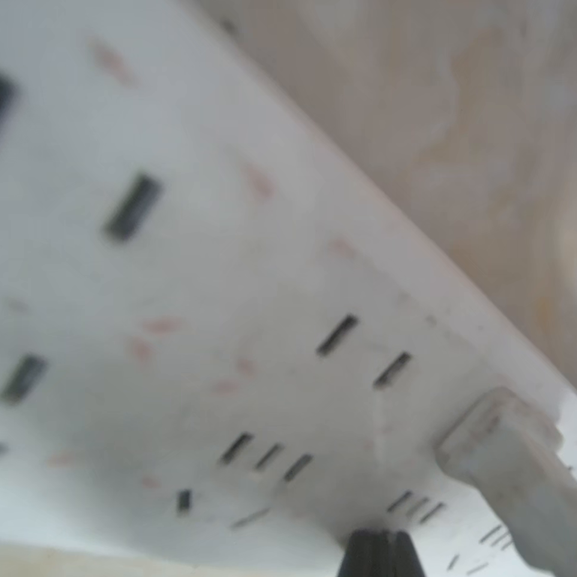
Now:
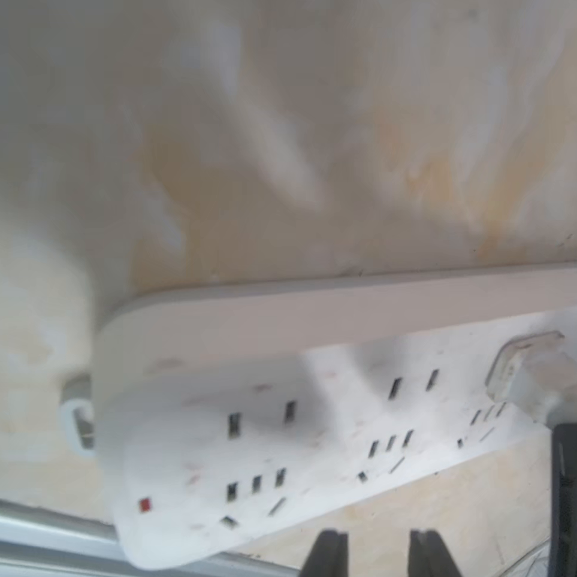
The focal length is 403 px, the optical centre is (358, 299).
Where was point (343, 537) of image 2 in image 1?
moved
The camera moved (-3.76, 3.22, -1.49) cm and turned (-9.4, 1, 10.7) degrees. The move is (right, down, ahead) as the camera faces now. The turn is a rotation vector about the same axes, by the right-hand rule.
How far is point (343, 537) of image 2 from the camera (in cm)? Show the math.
Same point in image 1: it moved, so can't triangulate
Depth ≈ 8.8 cm
